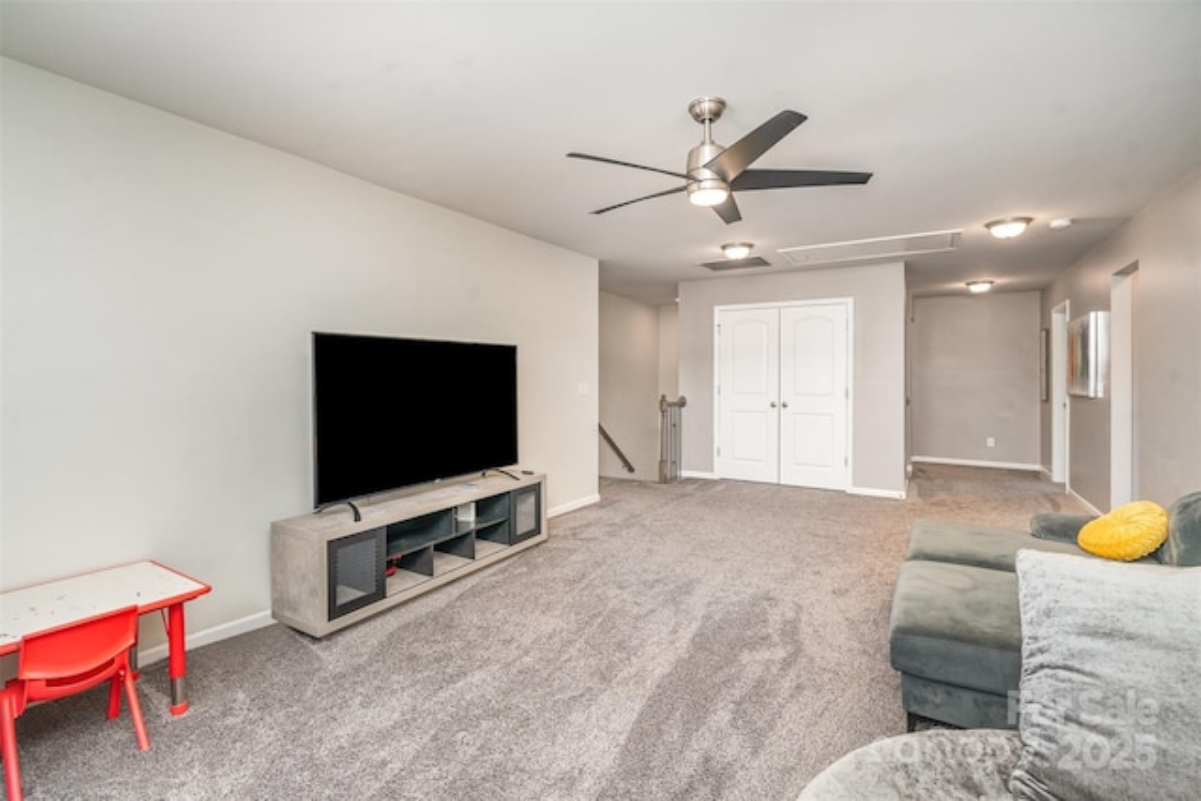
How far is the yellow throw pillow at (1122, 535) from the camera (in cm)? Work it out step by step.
Edge pixels: (1081, 550), (1165, 508)
Physical size ≈ 35.9 cm
Size in the image = √((1165 - 1081)² + (550 - 508)²) = 94 px
Focal length ≈ 570 px
Depth = focal length × physical size / size in the image = 570 × 35.9 / 94 = 217.7 cm
